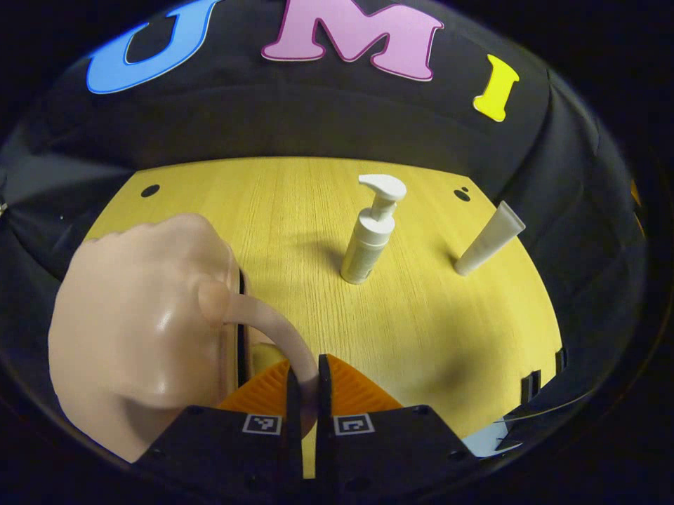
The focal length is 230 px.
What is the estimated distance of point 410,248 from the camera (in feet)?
1.411

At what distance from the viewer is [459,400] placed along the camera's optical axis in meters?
0.243

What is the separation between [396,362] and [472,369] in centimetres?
15.2

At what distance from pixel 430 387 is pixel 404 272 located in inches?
8.98

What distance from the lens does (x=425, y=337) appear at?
0.315 metres

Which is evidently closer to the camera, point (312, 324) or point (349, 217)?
point (312, 324)

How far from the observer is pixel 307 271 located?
1.179 feet

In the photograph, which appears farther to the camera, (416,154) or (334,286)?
(416,154)

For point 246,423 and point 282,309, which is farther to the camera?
point 282,309

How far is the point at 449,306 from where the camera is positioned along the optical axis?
1.173 feet

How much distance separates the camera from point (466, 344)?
0.312m

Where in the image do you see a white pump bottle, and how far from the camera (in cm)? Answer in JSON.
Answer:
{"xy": [371, 235], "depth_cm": 27.1}

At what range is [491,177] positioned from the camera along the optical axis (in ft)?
2.234

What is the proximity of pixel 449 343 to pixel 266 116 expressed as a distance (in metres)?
0.628

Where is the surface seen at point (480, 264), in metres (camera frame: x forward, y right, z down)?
(0.373, 0.277, 0.023)

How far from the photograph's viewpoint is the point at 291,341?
0.388ft

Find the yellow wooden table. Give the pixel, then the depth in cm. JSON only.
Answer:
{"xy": [423, 330], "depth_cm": 32.3}

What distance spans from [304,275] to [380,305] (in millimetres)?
132

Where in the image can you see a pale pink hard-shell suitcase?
[142, 322]

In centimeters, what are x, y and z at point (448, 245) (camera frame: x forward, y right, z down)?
(45.6, 24.4, -1.8)

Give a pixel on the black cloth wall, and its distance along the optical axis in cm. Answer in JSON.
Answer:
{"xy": [311, 126], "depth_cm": 46.4}

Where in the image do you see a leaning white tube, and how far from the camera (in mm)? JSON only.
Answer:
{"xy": [489, 239], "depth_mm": 327}
